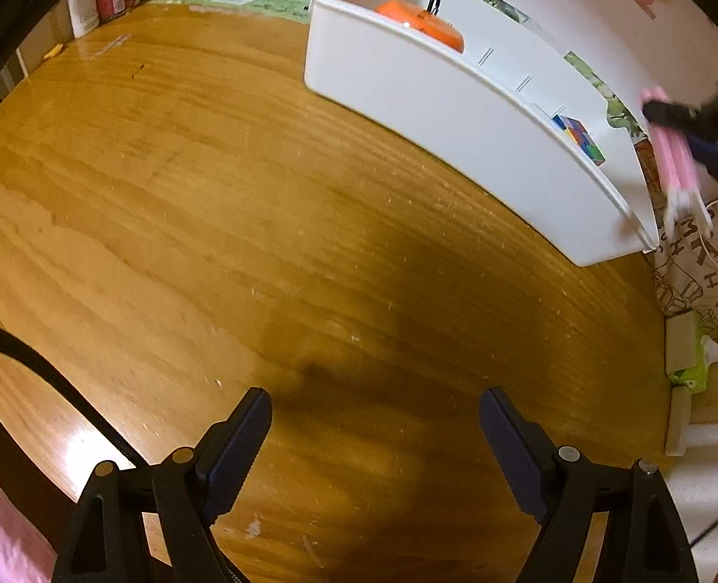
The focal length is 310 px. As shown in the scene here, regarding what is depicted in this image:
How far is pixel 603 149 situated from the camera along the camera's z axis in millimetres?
251

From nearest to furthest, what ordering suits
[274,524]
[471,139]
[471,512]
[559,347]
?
[274,524] → [471,512] → [471,139] → [559,347]

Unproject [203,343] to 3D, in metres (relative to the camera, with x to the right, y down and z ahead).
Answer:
(-0.076, 0.024, 0.134)

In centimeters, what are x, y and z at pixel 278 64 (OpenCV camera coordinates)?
(-6.9, -19.1, 19.9)

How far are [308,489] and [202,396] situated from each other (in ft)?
0.226

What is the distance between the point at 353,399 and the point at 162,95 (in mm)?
256

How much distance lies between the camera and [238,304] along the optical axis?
0.471 ft

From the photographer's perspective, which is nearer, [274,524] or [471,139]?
[274,524]

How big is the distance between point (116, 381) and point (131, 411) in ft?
0.056

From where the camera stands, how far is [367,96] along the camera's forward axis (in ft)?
0.589

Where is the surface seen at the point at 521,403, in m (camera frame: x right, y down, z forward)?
(0.108, 0.074, 0.173)

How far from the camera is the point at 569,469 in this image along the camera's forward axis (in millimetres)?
57

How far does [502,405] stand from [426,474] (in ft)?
0.270

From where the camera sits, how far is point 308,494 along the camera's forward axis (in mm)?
126

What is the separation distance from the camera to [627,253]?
0.171 m

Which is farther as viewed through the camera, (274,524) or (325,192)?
(325,192)

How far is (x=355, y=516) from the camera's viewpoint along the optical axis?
12.8 centimetres

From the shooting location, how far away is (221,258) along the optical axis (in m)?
0.147

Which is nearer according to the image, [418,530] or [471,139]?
[418,530]

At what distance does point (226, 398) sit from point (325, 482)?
0.209 ft

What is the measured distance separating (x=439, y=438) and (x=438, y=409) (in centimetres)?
1.7

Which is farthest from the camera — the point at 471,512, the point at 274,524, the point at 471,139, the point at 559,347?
the point at 559,347

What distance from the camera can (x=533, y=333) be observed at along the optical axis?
0.627 ft
